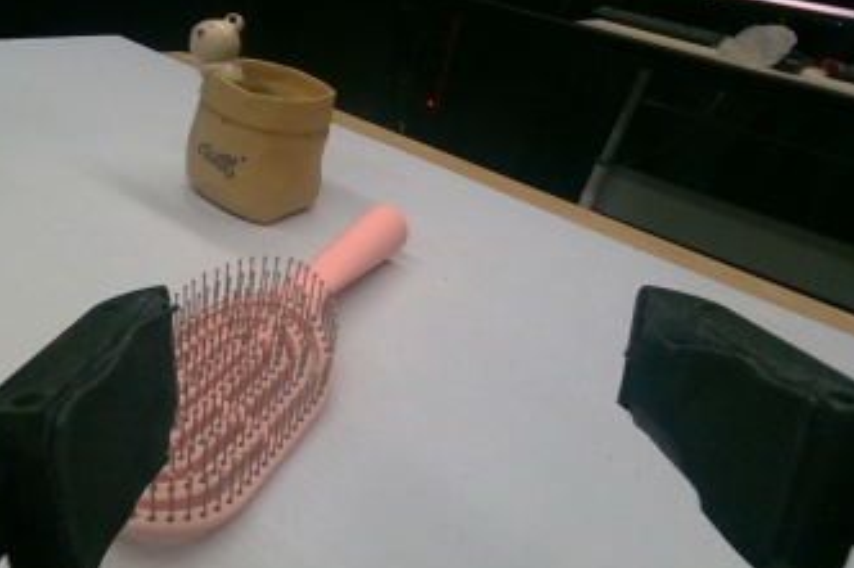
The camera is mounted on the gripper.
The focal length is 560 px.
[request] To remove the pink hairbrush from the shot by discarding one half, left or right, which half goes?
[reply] Left.
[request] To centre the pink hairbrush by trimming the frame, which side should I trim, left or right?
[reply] Right.
